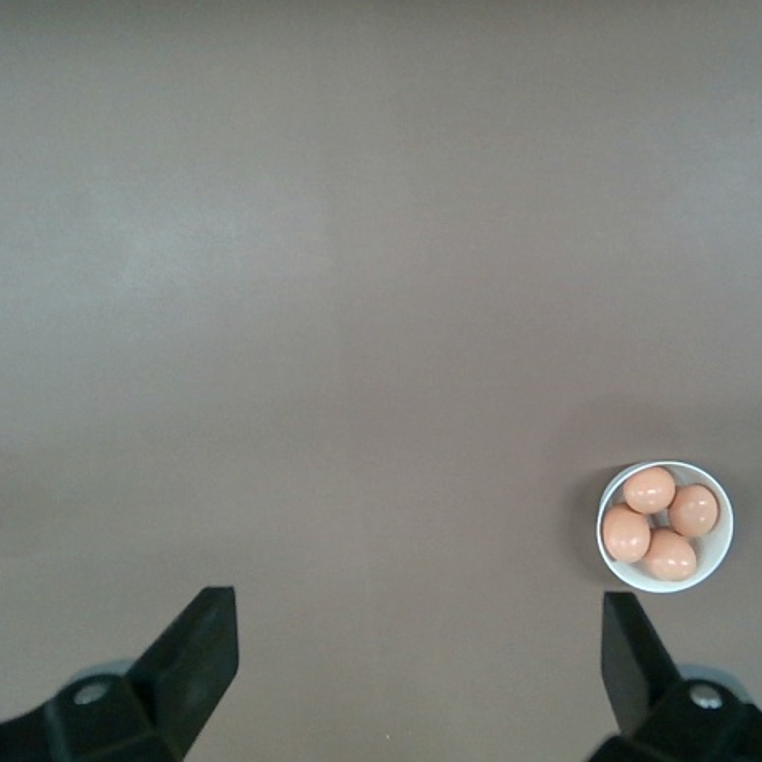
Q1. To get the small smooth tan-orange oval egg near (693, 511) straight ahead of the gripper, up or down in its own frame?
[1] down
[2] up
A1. 1

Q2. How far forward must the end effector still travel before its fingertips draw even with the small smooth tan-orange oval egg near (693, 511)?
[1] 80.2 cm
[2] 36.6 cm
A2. 2

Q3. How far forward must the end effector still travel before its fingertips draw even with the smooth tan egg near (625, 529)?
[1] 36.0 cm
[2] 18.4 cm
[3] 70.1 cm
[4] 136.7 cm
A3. 1

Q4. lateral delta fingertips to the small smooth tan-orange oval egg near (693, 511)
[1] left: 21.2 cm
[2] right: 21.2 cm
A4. 2

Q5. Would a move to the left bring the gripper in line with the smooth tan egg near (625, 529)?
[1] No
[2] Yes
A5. 1

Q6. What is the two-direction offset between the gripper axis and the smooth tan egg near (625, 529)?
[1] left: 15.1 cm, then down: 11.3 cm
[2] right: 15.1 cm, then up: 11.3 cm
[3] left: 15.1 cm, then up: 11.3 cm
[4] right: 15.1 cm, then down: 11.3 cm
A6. 4

